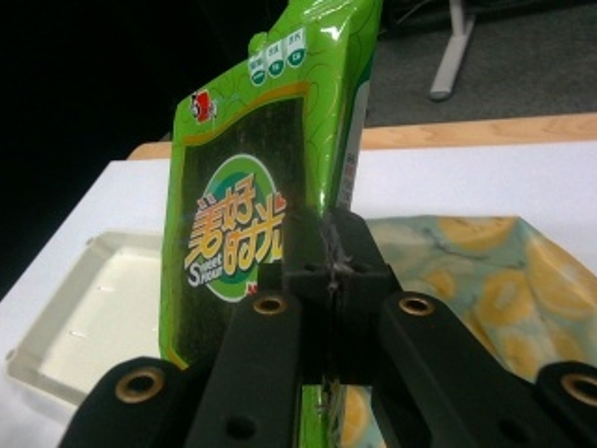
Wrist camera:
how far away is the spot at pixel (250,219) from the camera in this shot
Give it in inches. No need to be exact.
around 6 in
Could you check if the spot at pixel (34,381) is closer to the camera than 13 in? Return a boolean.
false
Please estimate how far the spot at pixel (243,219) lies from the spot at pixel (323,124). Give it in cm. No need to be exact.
around 5 cm
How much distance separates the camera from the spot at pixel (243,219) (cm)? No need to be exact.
around 15 cm
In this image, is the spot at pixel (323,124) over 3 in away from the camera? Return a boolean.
true
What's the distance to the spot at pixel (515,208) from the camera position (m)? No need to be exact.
around 0.37 m
